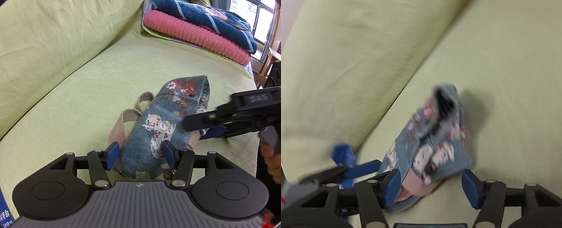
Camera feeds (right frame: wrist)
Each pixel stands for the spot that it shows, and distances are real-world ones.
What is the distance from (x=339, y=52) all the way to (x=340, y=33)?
0.06m

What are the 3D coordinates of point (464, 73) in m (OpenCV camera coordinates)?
(0.059, -0.058, 0.256)

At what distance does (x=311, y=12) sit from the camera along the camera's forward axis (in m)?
0.43

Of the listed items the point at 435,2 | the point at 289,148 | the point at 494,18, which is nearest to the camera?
the point at 494,18

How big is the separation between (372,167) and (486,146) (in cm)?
17.4

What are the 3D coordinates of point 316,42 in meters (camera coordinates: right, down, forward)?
(-0.316, -0.221, 0.472)

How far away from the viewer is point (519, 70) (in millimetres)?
164

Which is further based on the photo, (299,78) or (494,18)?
(299,78)

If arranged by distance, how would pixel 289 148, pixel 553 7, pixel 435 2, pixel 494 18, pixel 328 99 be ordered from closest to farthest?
pixel 553 7
pixel 494 18
pixel 435 2
pixel 328 99
pixel 289 148

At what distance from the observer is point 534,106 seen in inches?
5.18

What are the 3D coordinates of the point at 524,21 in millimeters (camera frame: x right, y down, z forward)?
(128, -120, 192)

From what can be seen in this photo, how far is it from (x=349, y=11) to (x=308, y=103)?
1.126 feet

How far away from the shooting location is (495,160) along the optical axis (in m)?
0.14

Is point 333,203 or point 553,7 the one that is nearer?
point 333,203

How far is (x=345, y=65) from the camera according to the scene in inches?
20.09

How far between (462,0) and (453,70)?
309mm

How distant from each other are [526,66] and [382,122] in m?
0.42

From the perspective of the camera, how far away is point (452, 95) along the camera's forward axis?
174mm

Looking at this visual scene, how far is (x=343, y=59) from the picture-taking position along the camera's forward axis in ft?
1.64

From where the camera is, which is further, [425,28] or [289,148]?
[289,148]

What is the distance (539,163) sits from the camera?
0.352ft

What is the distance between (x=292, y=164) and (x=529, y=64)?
987mm

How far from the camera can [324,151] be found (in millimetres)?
713
